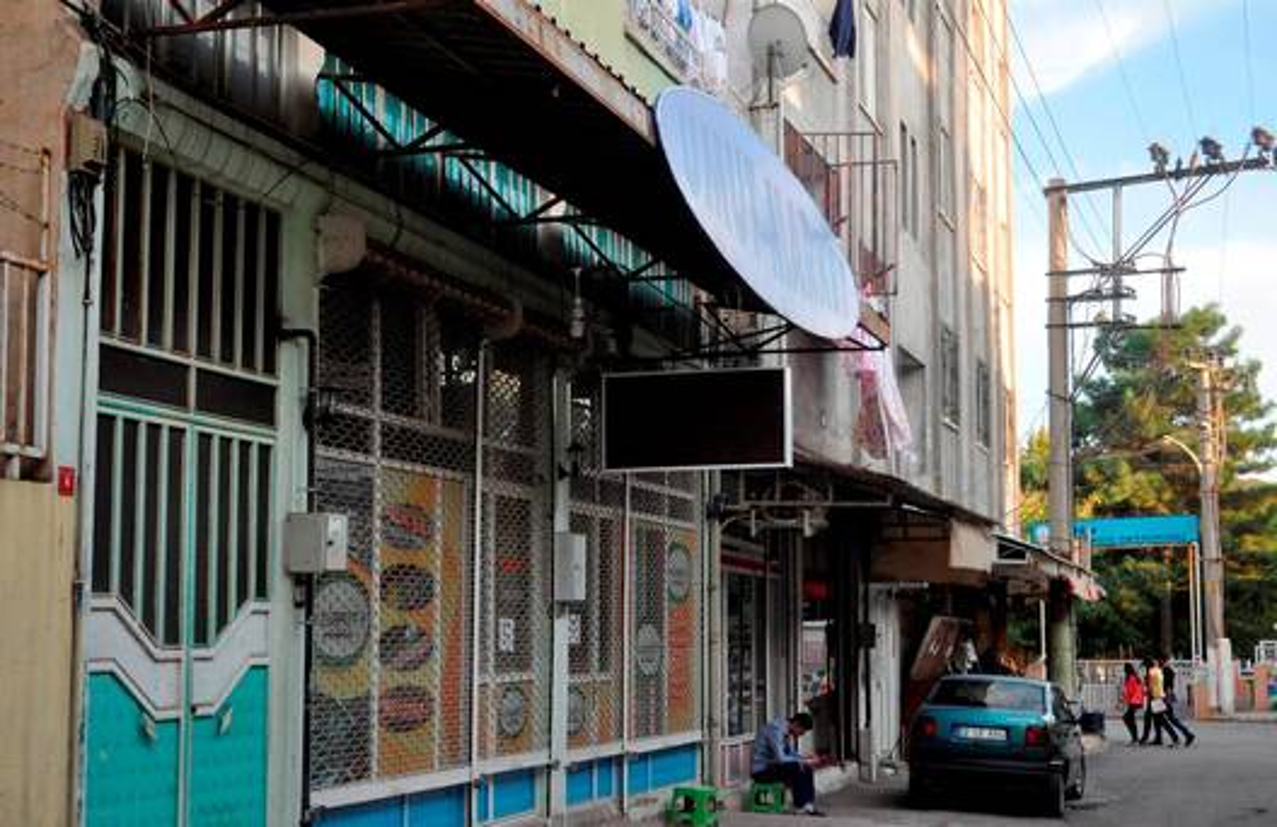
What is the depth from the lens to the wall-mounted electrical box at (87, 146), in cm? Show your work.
Edges: (84, 112), (83, 172)
Real size parallel to the image plane ≈ 26.3 cm
Size in the image = √((84 - 83)² + (172 - 112)²) = 60 px
Focal length ≈ 1590 px
Distance from the camera = focal length · real size / size in the image = 1590 · 26.3 / 60 = 697.0 cm
